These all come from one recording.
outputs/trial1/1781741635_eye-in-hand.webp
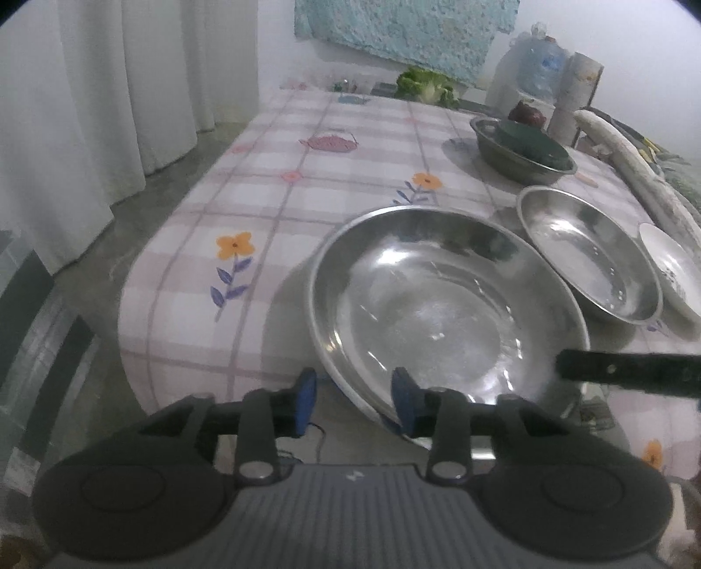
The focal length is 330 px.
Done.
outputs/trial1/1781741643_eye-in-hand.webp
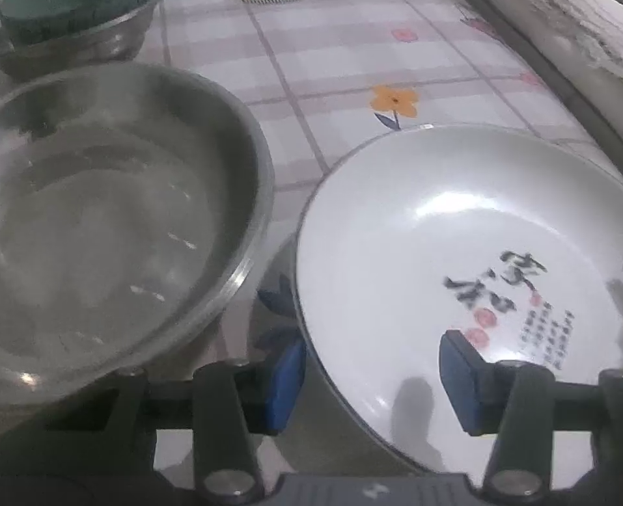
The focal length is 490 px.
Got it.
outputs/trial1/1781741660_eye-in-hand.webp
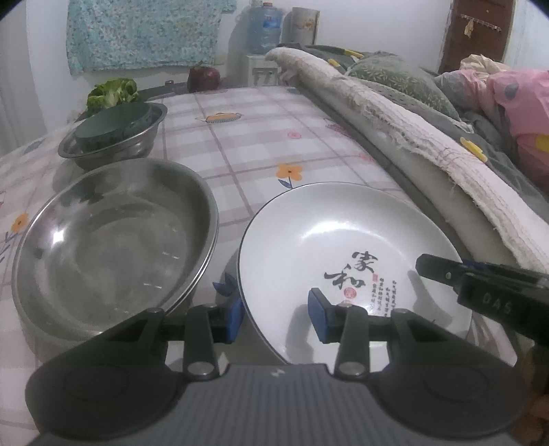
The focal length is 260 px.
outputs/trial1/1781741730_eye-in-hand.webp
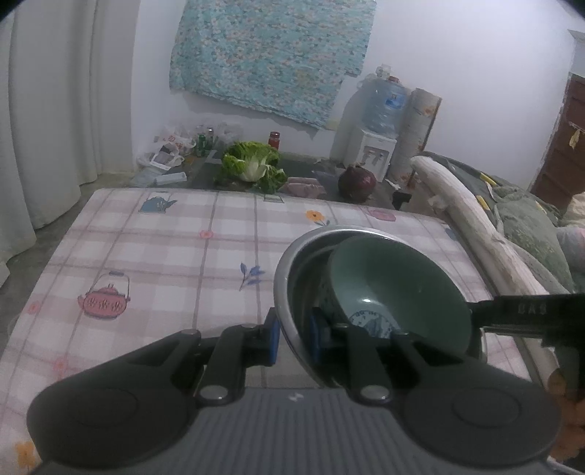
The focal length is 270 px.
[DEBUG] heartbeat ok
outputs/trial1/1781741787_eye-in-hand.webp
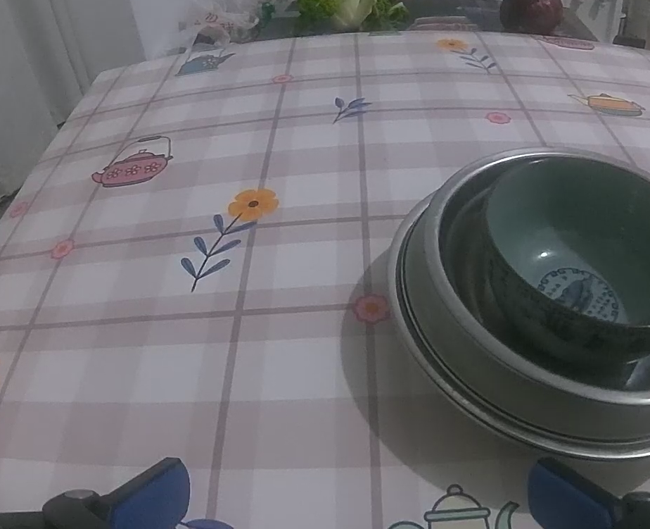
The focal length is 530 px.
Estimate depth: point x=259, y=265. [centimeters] roughly 32.1 centimetres
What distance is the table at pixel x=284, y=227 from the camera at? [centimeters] roughly 34.6 centimetres
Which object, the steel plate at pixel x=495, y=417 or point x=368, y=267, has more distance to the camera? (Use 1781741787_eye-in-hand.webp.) point x=368, y=267
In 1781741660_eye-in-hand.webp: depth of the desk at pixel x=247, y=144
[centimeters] roughly 33.0 centimetres
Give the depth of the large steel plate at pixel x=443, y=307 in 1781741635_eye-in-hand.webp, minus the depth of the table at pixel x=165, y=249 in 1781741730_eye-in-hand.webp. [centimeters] -14.7 centimetres
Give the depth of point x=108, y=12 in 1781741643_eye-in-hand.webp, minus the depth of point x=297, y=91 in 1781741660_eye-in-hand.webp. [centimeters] -27.9 centimetres
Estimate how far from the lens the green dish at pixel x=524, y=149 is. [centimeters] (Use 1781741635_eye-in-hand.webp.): roughly 34.0 centimetres
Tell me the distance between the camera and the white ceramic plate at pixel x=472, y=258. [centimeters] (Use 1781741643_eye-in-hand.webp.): roughly 19.8 centimetres
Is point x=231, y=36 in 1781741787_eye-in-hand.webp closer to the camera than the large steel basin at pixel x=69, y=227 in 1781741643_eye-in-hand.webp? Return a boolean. false
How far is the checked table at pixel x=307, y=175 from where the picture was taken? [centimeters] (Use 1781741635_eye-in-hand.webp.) roughly 33.0 centimetres
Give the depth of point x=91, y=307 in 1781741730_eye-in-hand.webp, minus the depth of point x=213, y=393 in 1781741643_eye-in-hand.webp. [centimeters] 16.3 centimetres
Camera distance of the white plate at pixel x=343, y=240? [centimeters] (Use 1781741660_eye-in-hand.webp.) roughly 20.9 centimetres
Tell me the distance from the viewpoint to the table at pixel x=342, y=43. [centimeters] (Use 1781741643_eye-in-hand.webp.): roughly 34.1 centimetres
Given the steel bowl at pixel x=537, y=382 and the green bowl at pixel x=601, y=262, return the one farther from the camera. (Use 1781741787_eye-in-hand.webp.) the green bowl
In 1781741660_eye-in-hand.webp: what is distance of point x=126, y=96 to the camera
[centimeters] roughly 53.4 centimetres
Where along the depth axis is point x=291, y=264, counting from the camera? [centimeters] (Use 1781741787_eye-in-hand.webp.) roughly 32.0 centimetres
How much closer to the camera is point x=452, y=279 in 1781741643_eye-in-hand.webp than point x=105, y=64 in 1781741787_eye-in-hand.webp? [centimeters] 149.0 centimetres
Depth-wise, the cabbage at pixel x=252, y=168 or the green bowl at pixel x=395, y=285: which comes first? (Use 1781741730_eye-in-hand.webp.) the green bowl
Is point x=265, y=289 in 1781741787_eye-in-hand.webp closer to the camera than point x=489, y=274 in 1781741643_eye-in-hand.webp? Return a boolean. false
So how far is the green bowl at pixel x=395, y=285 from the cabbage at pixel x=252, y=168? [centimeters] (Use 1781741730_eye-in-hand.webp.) roughly 50.4 centimetres
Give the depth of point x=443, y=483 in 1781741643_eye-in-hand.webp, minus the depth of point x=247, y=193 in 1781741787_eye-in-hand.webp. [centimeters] -31.8 centimetres
